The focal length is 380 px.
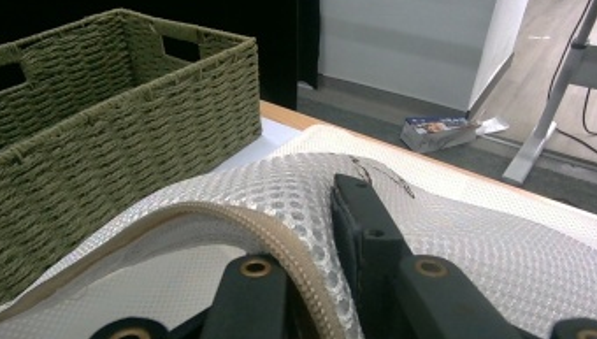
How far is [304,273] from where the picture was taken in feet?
0.244

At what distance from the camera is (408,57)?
5.125 feet

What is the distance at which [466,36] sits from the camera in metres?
1.410

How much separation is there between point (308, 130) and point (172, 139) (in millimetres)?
166

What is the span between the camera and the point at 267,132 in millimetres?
469

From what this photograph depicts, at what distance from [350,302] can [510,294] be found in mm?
130

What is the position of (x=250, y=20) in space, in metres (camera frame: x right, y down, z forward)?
(-0.154, -0.472, 1.224)

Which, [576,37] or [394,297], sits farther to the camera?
[576,37]

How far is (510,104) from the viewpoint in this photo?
173.0 cm

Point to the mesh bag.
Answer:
(478,239)

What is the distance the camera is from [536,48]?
2.187 metres

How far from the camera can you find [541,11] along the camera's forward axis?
2647 millimetres

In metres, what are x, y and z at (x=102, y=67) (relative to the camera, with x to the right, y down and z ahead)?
(-0.269, -0.140, 0.521)

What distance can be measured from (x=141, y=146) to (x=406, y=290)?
0.308 m

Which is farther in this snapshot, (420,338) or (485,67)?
(485,67)

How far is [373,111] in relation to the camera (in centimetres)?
167.3

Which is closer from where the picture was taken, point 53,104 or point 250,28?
point 53,104
